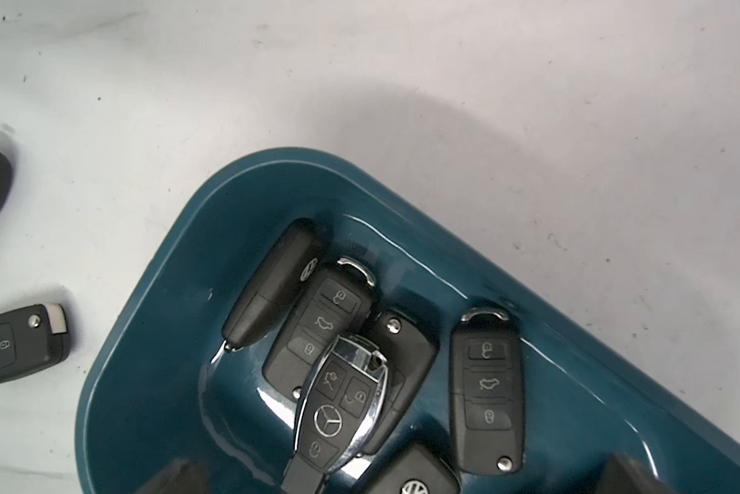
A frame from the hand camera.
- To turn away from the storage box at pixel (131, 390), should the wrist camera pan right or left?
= right
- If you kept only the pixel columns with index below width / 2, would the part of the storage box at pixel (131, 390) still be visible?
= yes
